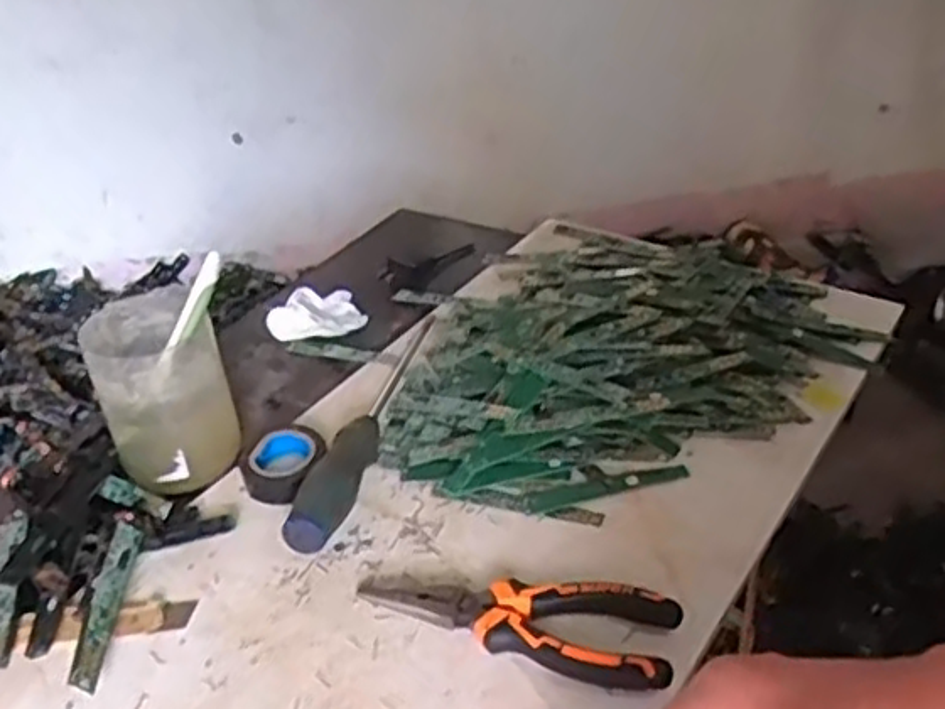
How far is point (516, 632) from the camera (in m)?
0.474
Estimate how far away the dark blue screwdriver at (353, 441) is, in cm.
61.8
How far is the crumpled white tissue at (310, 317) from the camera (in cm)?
75.1
